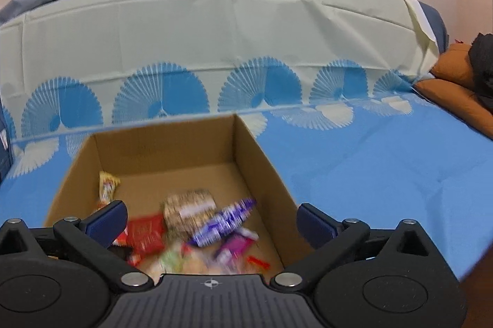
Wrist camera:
**Question:** Relative position in the image: is the purple-and-white wrapped bar at (223, 222) right or left of the yellow-tipped stick snack at (107, 185)?
(A) right
(B) left
**Answer:** A

**Question:** From the camera's view, compared with the red square packet at (146, 231), is the open brown cardboard box at (251, 153) right or left?
(A) left
(B) right
**Answer:** B

**Question:** Is the purple-and-white wrapped bar at (223, 222) too wide for the jaws at an opening of 6.9 cm?
(A) Yes
(B) No
**Answer:** B

